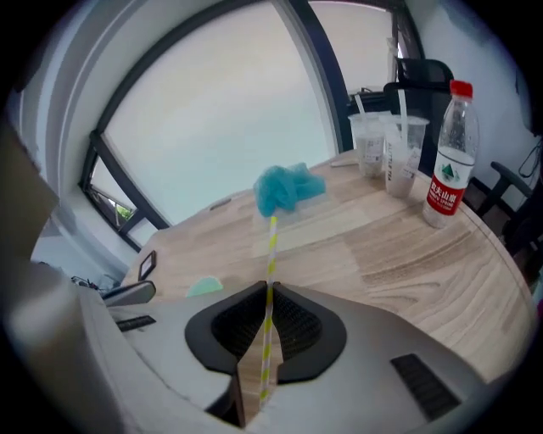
**Question:** Need depth of the spot at pixel 380,178 from the camera. Use mm. Reply in plain English.
**Answer:** It's roughly 273 millimetres from the lens.

**Question:** Is the spot at pixel 333,270 nearer to the point the photo was taken from than the spot at pixel 221,253? (Y/N)
**Answer:** Y.

**Question:** Along the viewing direction, how far away is the spot at pixel 167,118 in mm? Reply in plain English.
**Answer:** Around 551 millimetres.

